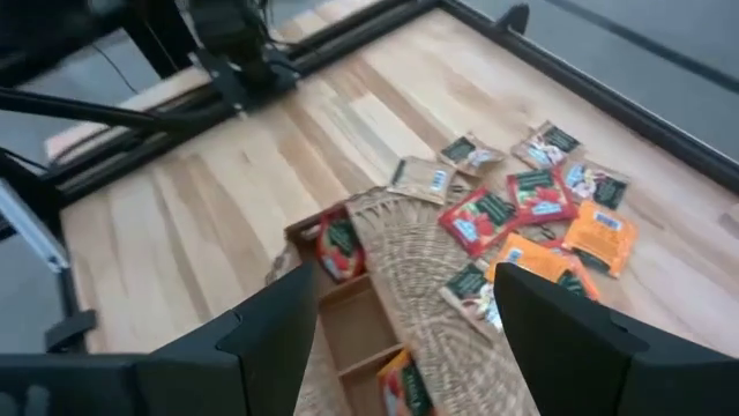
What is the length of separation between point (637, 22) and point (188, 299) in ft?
7.60

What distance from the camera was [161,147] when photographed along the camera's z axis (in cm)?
58.6

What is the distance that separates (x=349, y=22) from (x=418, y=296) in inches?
20.86

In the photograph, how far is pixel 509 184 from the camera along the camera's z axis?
47.5 centimetres

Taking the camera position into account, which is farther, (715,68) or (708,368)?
(715,68)

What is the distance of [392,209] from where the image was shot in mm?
478

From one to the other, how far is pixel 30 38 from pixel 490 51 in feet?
2.77

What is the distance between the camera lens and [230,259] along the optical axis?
477mm

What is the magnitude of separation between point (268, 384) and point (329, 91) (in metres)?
0.59

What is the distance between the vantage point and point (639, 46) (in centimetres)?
174.5

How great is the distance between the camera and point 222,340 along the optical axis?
0.06m

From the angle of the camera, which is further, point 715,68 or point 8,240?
point 715,68

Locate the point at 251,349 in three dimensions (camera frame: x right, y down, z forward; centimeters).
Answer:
(-2.0, 2.3, 6.2)

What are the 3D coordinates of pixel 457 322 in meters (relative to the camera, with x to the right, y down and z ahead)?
(0.092, 0.119, 0.395)

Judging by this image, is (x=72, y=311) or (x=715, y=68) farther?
(x=715, y=68)

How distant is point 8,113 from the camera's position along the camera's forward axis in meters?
0.56

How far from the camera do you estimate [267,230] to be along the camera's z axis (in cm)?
49.2
